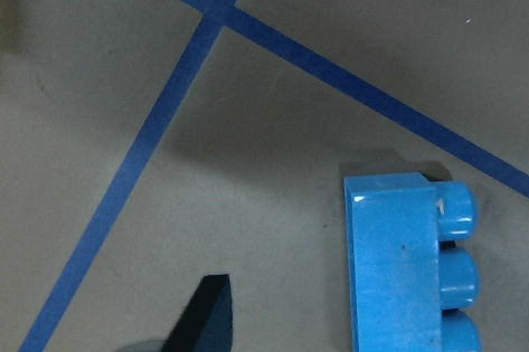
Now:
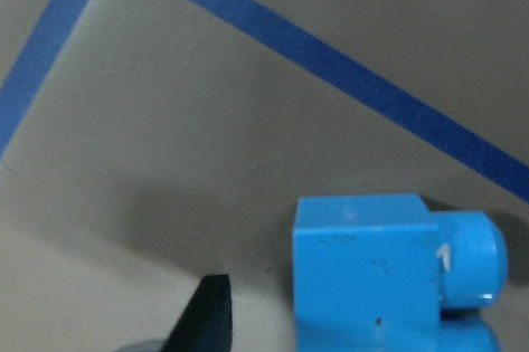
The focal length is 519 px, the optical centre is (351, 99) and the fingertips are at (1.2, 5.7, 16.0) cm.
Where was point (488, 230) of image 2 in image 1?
[466, 191]
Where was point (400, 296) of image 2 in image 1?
[415, 231]
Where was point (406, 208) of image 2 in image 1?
[414, 180]
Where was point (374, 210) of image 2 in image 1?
[395, 181]
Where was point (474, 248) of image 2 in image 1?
[458, 202]
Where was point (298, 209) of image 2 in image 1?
[344, 184]
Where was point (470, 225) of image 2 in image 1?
[455, 188]
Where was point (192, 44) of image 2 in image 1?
[274, 80]
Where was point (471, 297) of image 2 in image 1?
[457, 232]
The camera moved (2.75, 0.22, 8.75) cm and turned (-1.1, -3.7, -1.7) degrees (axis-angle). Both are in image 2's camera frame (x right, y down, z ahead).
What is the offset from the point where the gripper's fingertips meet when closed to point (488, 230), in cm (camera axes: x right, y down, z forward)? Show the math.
Match in image 1: (466, 191)
Lens distortion: small
With the camera's turn undone = (466, 191) rotated by (1.1, 3.7, 1.7) degrees = (499, 186)
Parallax in y = 186 − 230 = -44 px
Pixels from centre = 186 − 99 = 87 px
Depth = (focal length × move down − pixels from centre × move ahead) / parallax = (519 × 0.22 − 87 × 8.75) / (-44) = (114.18 − 761.25) / (-44) = -647.07 / (-44) = 14.7 cm
Right of the camera = (x − centre x) × depth / focal length = (488 − 351) × 14.7 / 519 = 3.9 cm
Down from the camera = (y − centre y) × depth / focal length = (230 − 99) × 14.7 / 519 = 3.7 cm
From the fingertips = (right, down, depth) − fingertips = (3.9, 3.7, 14.7) − (1.2, 5.7, 16.0) = (2.7, -2.0, -1.3) cm
Is that point where the fingertips would close? no
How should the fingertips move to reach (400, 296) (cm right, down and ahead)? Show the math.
Match in image 1: (415, 231)
Lens distortion: small
With the camera's turn undone = (415, 231) rotated by (1.1, 3.7, 1.7) degrees = (445, 224)
Parallax in y = 224 − 296 = -72 px
Pixels from centre = 224 − 99 = 125 px
Depth = (focal length × move down − pixels from centre × move ahead) / parallax = (519 × 0.22 − 125 × 8.75) / (-72) = (114.18 − 1093.75) / (-72) = -979.57 / (-72) = 13.6 cm
Right of the camera = (x − centre x) × depth / focal length = (400 − 351) × 13.6 / 519 = 1.3 cm
Down from the camera = (y − centre y) × depth / focal length = (296 − 99) × 13.6 / 519 = 5.2 cm
From the fingertips = (right, down, depth) − fingertips = (1.3, 5.2, 13.6) − (1.2, 5.7, 16.0) = (0.1, -0.5, -2.4) cm
Is that point where the fingertips would close? yes
